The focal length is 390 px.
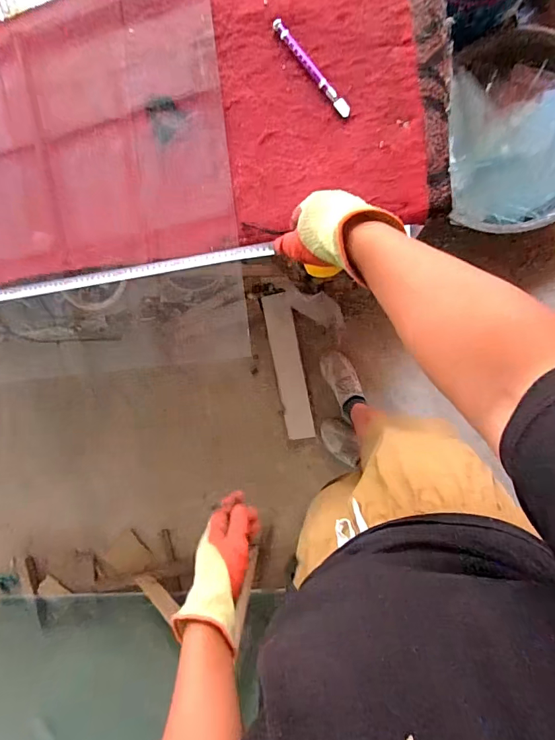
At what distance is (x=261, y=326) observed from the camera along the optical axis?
145.2 cm

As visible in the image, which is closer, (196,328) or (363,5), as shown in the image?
(363,5)

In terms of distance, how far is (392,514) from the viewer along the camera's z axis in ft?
1.87

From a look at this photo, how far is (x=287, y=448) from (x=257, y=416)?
6.95 inches

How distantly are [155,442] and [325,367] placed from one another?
0.84 m

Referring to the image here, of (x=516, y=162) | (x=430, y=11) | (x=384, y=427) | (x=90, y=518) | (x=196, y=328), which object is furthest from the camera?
(x=90, y=518)

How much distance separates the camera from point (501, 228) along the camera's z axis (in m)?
1.16

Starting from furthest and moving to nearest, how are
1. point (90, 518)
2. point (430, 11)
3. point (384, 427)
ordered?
point (90, 518) > point (384, 427) > point (430, 11)

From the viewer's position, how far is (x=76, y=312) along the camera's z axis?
1.44 metres

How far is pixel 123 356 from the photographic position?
166.8 cm

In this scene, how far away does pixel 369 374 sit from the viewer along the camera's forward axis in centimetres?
135.9

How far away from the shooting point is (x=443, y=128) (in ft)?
1.76

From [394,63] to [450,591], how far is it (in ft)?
2.09

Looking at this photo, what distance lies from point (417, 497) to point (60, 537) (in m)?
1.69

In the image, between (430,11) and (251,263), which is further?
(251,263)

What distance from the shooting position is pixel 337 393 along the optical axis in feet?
4.31

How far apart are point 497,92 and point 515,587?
1411 millimetres

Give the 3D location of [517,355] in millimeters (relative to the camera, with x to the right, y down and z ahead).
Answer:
(165, -10, 268)

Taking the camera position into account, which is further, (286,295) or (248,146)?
(286,295)

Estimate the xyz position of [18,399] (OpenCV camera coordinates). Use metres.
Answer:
(-1.136, 0.129, 1.701)

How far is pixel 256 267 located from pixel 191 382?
0.57 meters

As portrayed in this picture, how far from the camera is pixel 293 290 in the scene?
1.35m

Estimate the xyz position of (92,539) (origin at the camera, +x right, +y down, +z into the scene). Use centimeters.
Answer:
(-79.9, 73.4, 168.0)
